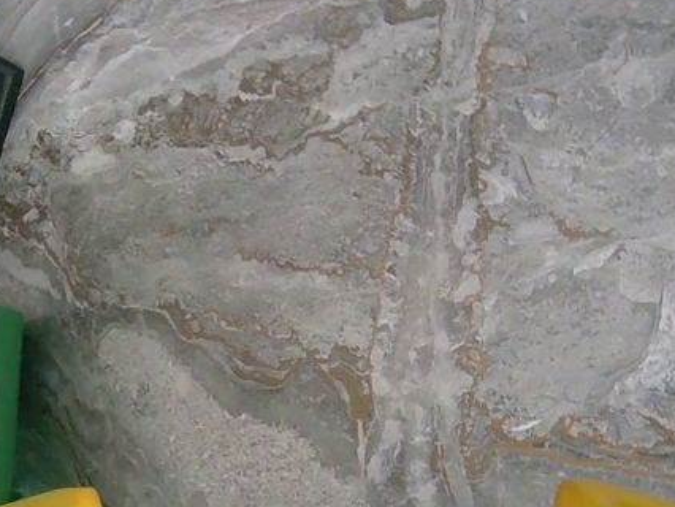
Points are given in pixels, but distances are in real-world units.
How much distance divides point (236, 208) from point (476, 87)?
11.6 cm

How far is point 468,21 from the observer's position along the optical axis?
0.224 meters

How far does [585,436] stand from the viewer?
192mm

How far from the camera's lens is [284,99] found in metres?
0.267

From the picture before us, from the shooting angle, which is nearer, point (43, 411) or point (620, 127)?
point (620, 127)

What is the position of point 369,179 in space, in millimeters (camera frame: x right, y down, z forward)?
(12, -28, 242)

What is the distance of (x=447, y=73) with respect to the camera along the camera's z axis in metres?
0.227

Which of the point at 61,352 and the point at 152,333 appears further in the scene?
the point at 61,352

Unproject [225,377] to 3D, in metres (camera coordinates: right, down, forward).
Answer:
(-0.050, 0.056, 0.274)

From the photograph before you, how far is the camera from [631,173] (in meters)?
0.191

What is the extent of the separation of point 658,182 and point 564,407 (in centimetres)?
7.5

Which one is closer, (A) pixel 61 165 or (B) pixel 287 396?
(B) pixel 287 396

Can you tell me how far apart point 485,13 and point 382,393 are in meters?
0.142

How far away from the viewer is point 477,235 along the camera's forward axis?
0.710 ft

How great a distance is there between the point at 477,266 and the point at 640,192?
5.6 centimetres

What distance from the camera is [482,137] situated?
0.218 meters

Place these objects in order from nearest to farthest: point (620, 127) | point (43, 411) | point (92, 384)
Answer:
point (620, 127) → point (92, 384) → point (43, 411)

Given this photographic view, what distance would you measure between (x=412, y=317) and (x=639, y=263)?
77mm

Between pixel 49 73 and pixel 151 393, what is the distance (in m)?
0.202

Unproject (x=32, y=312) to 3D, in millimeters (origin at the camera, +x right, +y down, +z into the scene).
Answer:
(-181, 35, 359)

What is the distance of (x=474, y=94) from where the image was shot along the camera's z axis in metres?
0.221

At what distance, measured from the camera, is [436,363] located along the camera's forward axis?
221 millimetres

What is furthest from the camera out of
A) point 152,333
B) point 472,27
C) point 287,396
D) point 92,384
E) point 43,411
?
point 43,411
